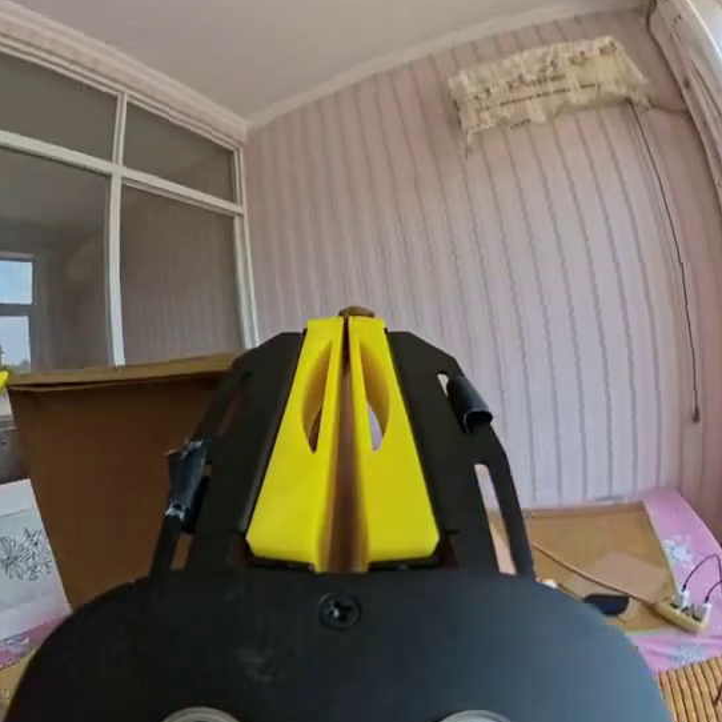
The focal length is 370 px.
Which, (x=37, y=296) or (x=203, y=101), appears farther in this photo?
(x=203, y=101)

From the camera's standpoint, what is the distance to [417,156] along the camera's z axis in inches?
72.52

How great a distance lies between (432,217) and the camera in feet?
6.05

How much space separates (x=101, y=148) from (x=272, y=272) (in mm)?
1288

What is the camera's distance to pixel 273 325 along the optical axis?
235.8 cm

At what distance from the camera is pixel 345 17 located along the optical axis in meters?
1.46

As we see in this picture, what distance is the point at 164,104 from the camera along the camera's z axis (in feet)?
5.62

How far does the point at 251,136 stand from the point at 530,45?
1996 millimetres

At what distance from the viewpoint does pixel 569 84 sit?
1.36 metres

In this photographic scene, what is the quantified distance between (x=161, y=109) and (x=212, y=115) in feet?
1.32

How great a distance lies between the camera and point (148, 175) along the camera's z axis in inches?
67.84

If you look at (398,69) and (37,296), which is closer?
(37,296)

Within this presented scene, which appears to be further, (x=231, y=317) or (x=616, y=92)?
(x=231, y=317)

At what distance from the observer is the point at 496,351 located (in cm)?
176.1

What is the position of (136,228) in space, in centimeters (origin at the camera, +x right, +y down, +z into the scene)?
(-122.7, -69.6, 172.0)

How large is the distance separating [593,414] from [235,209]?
245.0 centimetres

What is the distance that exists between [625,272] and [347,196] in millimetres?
1554

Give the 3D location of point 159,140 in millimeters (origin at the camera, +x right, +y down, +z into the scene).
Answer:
(-1218, -1299, 1783)

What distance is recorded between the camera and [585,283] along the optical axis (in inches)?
60.30

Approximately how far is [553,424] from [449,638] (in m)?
1.87

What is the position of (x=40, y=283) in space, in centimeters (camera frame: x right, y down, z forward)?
(-146.7, -31.3, 129.7)
